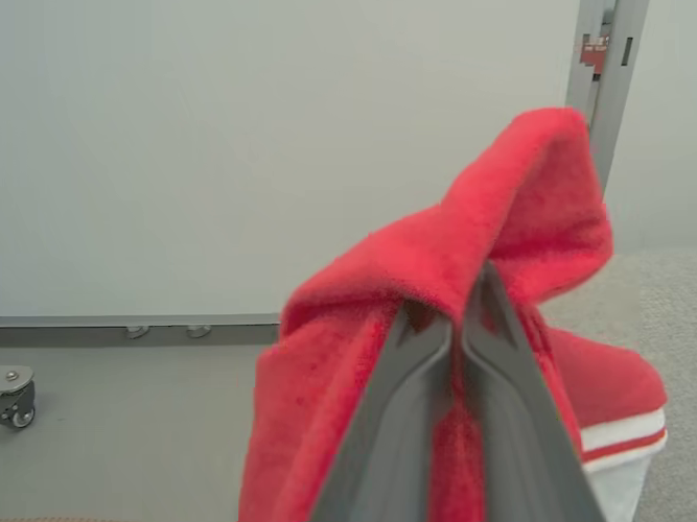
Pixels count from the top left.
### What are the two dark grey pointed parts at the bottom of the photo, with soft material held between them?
Gripper fingers

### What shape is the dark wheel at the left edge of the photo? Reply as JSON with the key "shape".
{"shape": "round"}

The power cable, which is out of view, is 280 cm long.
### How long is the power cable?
280 cm

### Depth reading at the caster seen at x=12, y=413?
Roughly 76.2 centimetres

### Distance between point x=178, y=161 and the caster seen at x=12, y=413 please
Roughly 40.2 centimetres

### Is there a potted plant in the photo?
No, there isn't.

### Can you tell me which is farther away, point x=322, y=36 or point x=178, y=161?
Point x=178, y=161

### What depth would a depth sensor at the camera report for point x=167, y=0?
Roughly 60.0 centimetres

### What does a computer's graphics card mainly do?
It renders the images and video that are shown on the screen.

